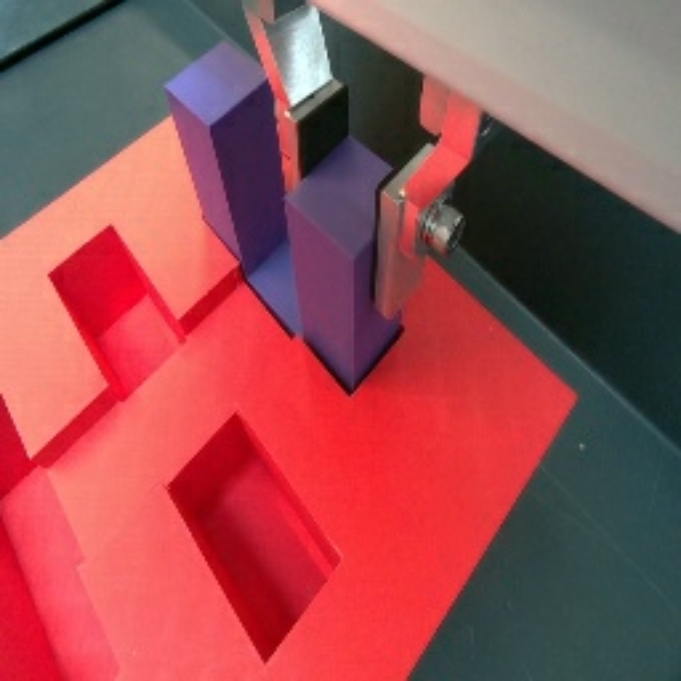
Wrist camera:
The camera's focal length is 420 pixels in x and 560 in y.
Measured from the camera, the free prong at (230, 147) sits behind the spot at pixel (368, 583) by 1.3 inches.
Measured from the camera, the spot at pixel (256, 349) sits behind the spot at pixel (469, 496) by 1.5 inches.
Measured from the camera, the spot at pixel (666, 331) sits behind the spot at pixel (355, 607) by 2.3 inches.
Measured from the camera, the spot at pixel (17, 520) sits behind the spot at pixel (285, 41) by 2.5 inches.
The real-world distance between the spot at pixel (256, 349) and the free prong at (230, 147) is approximately 2.5 inches.
Between the spot at pixel (285, 41) and the spot at pixel (666, 331), the distance is 7.7 inches.
Taking depth into account, the spot at pixel (355, 607) and the spot at pixel (17, 520) are 6.5 inches apart.
